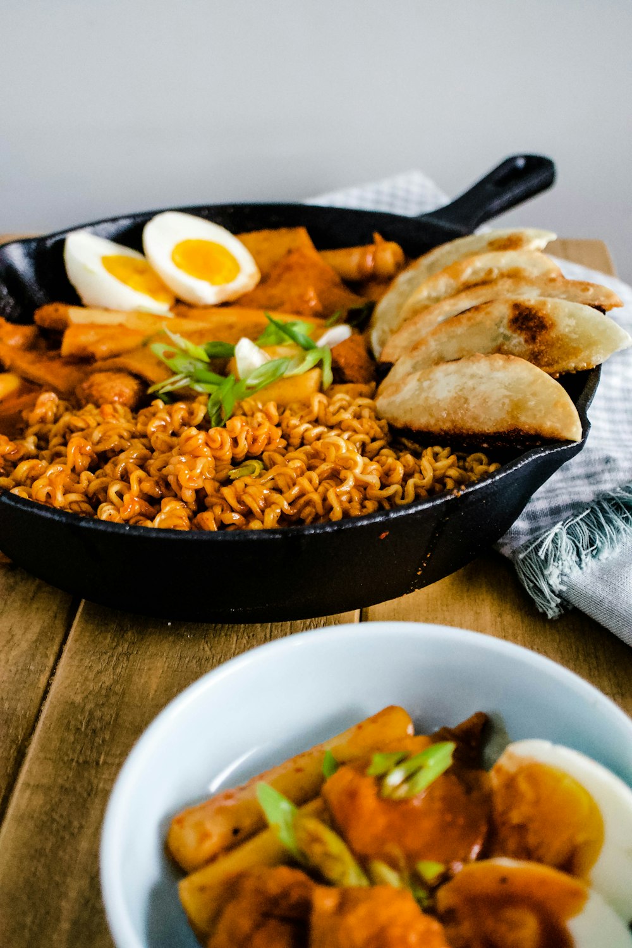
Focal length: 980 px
the sliced green onion near (280, 816) width (real) ... 0.8 cm
depth order the pan-fried dumpling near (486, 296) vs the sliced green onion near (280, 816) - farther ... the pan-fried dumpling
estimated width of the hard boiled egg half near (198, 259) ... 4.1 cm
dist the egg yolk near (545, 817) to the pan-fried dumpling near (486, 296) ... 22.1 cm
